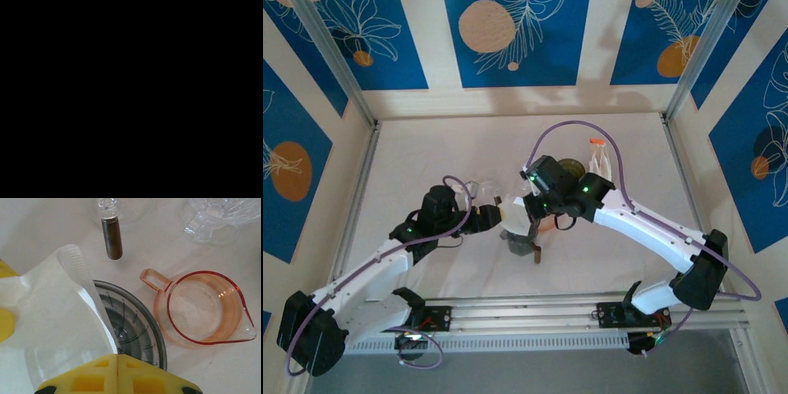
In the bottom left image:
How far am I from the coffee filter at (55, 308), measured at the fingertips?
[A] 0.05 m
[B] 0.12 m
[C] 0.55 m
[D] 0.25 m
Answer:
A
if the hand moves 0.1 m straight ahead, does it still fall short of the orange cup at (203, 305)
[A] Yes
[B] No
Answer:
A
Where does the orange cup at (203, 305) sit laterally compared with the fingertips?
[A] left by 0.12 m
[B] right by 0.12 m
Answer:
B
